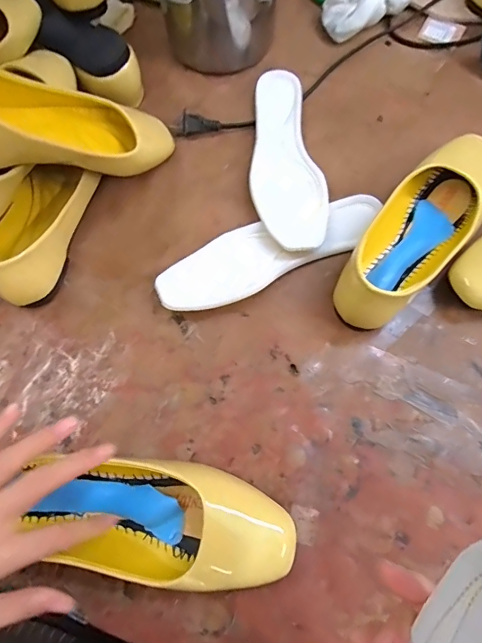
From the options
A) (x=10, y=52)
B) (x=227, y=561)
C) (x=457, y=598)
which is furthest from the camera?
(x=10, y=52)

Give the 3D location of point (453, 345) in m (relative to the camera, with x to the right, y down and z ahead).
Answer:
(0.198, 0.022, 0.388)

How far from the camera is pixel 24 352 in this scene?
396 millimetres

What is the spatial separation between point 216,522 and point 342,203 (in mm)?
319

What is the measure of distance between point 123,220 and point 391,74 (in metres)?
0.372

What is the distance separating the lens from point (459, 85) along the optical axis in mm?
510

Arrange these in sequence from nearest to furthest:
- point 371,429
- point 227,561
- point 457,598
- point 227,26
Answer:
1. point 457,598
2. point 227,561
3. point 371,429
4. point 227,26

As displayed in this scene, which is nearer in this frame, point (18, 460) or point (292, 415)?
point (18, 460)

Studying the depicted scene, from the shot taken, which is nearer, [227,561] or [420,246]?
[227,561]

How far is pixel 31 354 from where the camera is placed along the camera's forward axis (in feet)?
1.301

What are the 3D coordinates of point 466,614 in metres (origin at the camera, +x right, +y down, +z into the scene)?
(0.088, 0.114, 0.163)

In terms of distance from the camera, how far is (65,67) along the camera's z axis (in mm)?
440

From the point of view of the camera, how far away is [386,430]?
36.4 cm

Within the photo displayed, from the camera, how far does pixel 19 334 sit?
0.401 meters

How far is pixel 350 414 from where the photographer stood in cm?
36.9

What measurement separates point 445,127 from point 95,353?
0.457 m

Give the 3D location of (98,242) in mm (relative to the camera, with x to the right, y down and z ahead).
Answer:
(-150, -83, 437)

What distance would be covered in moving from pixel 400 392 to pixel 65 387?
309mm

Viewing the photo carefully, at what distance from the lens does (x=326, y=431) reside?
14.33 inches

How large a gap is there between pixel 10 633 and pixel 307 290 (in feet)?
1.346

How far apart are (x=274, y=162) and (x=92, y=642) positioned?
48.5 centimetres

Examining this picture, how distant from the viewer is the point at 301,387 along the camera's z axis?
14.84 inches

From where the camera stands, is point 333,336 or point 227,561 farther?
point 333,336
